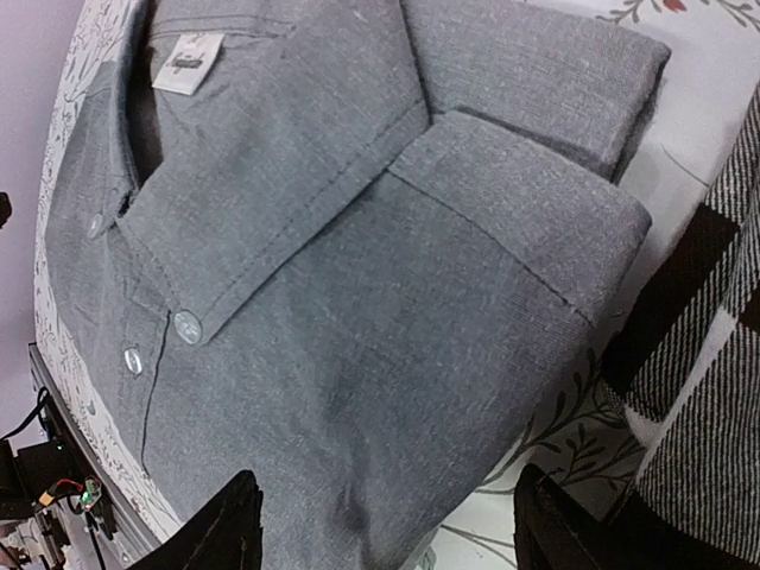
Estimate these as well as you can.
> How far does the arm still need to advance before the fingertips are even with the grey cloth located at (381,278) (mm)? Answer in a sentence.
In the gripper's forward direction, the gap from the tips to the grey cloth located at (381,278) measures 21mm.
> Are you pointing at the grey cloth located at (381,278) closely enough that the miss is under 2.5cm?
no
